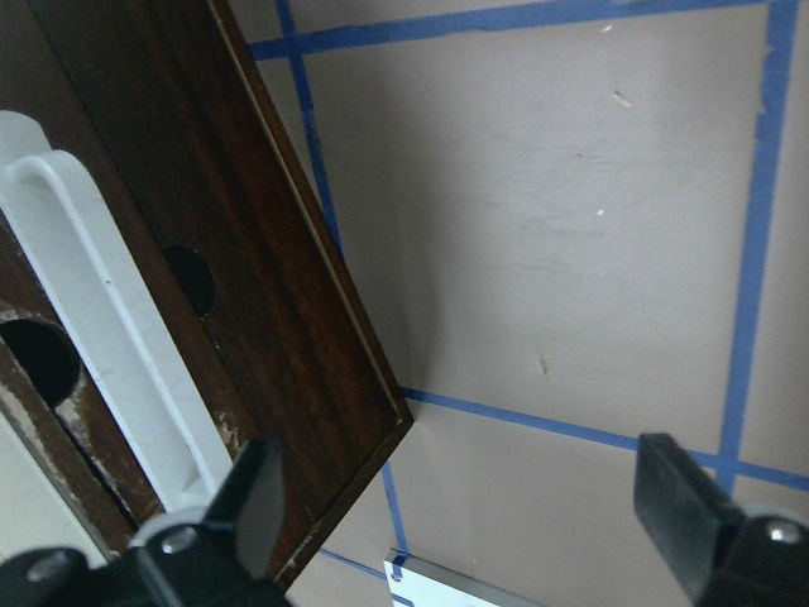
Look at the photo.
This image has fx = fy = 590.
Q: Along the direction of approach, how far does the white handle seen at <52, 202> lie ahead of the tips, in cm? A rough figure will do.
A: About 8 cm along the axis.
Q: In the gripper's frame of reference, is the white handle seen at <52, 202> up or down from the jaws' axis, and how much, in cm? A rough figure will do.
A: You'd move 6 cm up.
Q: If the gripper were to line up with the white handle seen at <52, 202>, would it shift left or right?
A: For the white handle seen at <52, 202>, it's left.
